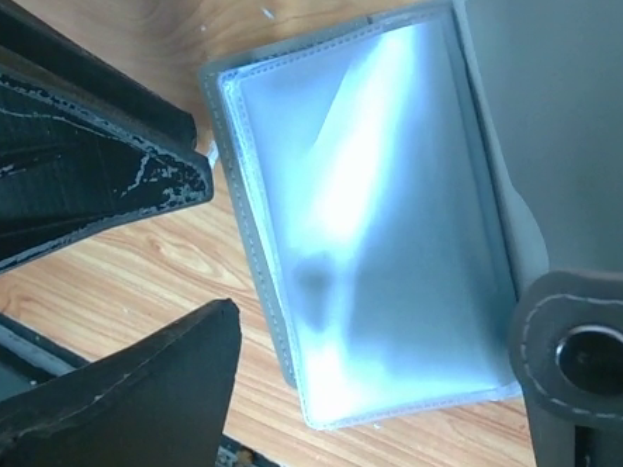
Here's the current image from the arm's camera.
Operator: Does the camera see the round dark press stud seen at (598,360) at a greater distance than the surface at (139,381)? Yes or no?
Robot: no
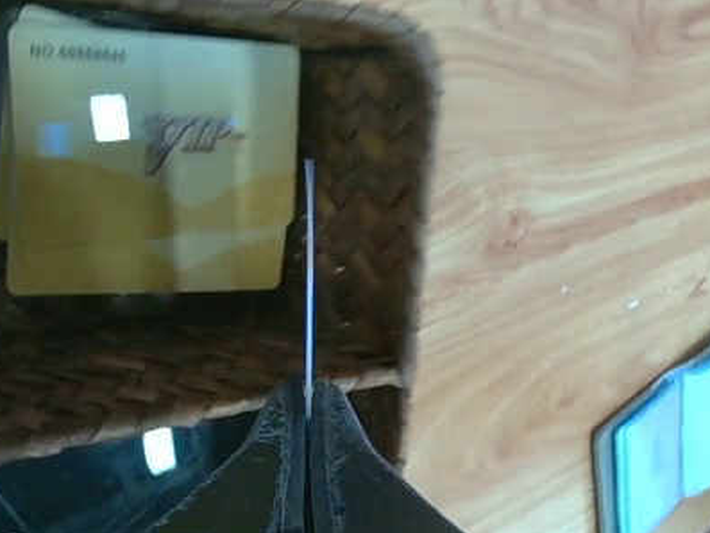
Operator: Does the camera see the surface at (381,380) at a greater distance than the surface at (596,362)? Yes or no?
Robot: no
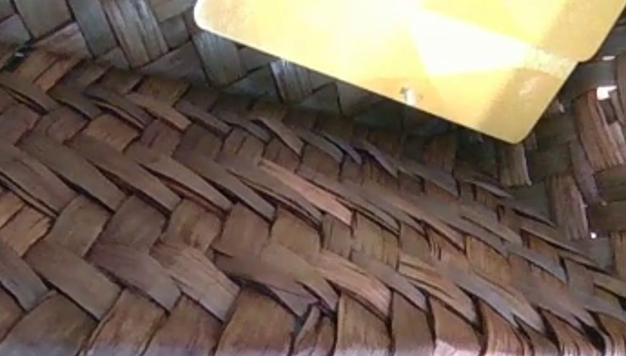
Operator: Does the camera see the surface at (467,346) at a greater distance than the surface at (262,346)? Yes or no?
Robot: yes
